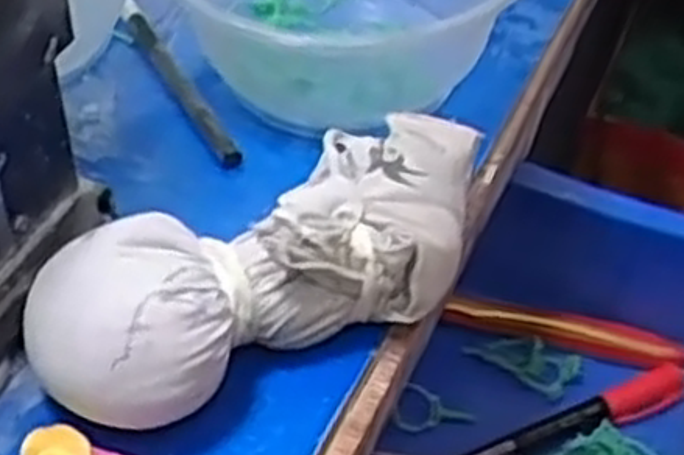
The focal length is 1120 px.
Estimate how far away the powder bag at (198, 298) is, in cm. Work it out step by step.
Edges: (24, 353), (473, 168)
True span ≈ 14.4 cm
Span in the image = √((473 − 24)² + (353 − 168)²) = 486 px
Depth = focal length × true span / span in the image = 1120 × 14.4 / 486 = 33.2 cm
